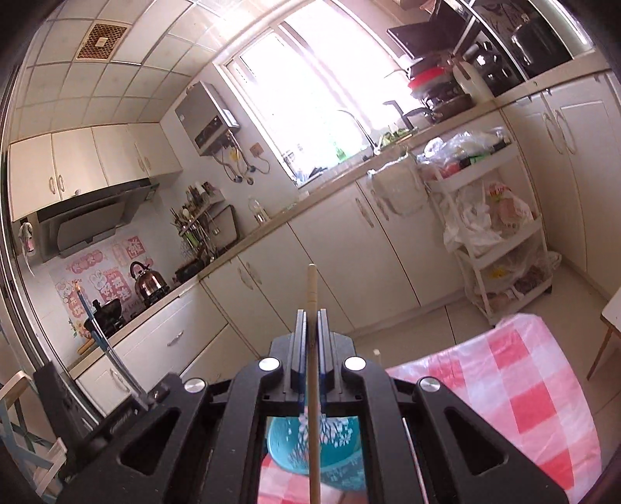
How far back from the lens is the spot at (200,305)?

136 cm.

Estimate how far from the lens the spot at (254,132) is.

152 cm.

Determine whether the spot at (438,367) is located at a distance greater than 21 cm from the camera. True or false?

True.

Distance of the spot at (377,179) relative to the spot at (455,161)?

29 cm.

